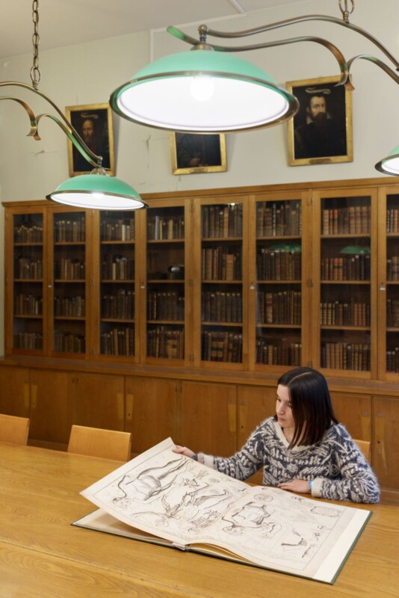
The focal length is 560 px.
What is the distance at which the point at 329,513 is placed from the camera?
1.73 meters

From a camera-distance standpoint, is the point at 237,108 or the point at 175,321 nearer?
the point at 237,108

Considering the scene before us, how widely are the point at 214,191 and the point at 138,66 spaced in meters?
1.33

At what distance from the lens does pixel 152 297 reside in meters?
4.57

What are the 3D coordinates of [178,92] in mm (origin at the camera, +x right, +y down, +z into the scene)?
(-53, -512, 1393)

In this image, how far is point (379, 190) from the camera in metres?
3.85

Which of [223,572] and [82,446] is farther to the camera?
[82,446]

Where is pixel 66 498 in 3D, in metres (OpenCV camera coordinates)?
(-0.46, 0.69, 1.93)

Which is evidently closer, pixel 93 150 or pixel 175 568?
pixel 175 568

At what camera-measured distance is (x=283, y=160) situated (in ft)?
13.8

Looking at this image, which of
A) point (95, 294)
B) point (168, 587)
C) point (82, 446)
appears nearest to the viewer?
point (168, 587)

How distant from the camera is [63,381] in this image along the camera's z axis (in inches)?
185

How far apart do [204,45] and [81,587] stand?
1.31 meters

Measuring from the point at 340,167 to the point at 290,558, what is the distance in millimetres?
3119

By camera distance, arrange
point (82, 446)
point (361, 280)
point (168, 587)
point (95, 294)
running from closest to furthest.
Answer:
point (168, 587) → point (82, 446) → point (361, 280) → point (95, 294)

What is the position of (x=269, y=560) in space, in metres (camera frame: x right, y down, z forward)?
(0.18, 0.67, 1.43)

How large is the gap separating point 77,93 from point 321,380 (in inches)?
151

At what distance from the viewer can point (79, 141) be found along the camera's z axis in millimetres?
2277

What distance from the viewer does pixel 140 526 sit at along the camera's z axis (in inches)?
63.3

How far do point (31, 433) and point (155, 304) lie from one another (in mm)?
1600

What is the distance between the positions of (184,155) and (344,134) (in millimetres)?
1255

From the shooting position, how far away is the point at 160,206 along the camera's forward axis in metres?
4.54

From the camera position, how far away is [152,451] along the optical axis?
204 cm
